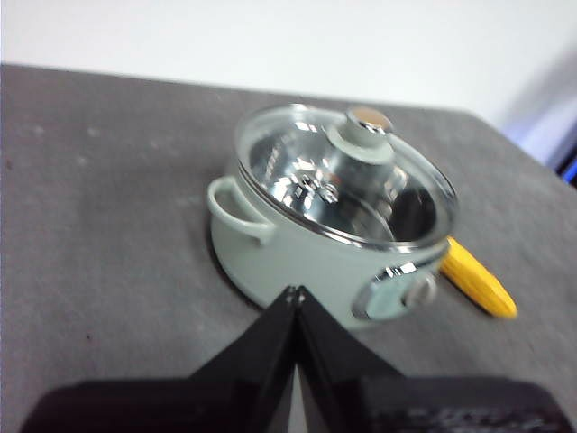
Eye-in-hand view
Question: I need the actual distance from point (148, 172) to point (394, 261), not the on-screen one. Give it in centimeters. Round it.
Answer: 36 centimetres

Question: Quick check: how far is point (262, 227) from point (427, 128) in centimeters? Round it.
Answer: 75 centimetres

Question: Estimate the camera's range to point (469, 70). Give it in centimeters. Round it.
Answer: 108 centimetres

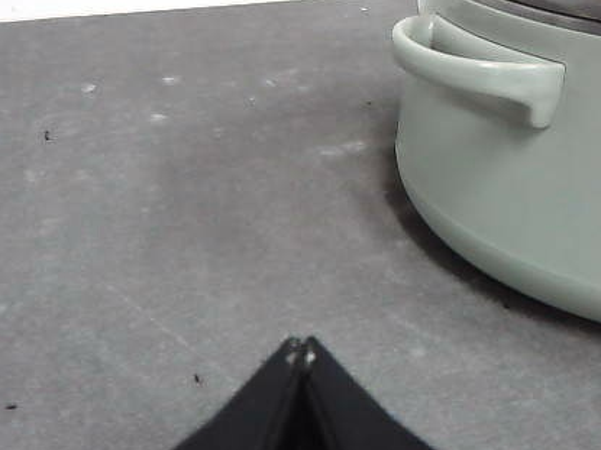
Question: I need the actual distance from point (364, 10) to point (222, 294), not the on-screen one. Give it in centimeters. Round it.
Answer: 48 centimetres

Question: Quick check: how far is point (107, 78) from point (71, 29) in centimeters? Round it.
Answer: 14 centimetres

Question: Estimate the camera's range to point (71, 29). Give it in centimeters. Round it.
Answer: 65 centimetres

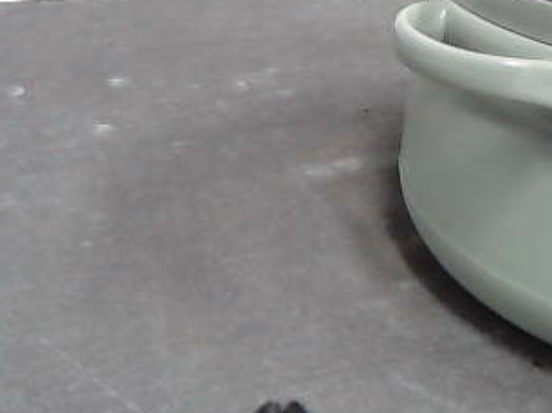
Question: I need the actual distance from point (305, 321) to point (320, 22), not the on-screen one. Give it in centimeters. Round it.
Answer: 38 centimetres

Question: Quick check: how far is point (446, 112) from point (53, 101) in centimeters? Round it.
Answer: 31 centimetres

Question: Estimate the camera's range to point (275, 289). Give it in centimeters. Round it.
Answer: 35 centimetres

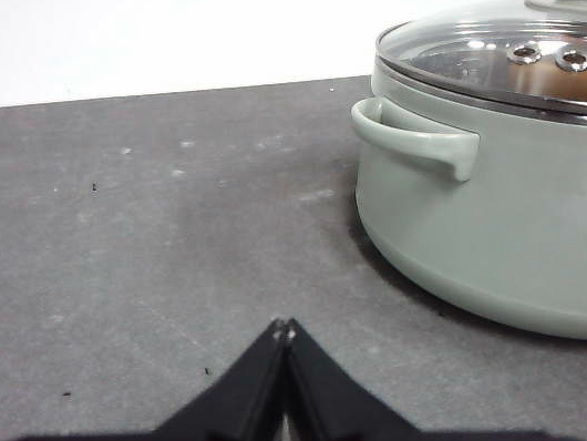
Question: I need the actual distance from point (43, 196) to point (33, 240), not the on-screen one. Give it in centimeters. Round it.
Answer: 8 centimetres

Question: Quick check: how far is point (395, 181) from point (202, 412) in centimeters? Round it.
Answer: 23 centimetres

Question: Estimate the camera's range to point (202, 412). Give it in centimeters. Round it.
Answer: 8 centimetres

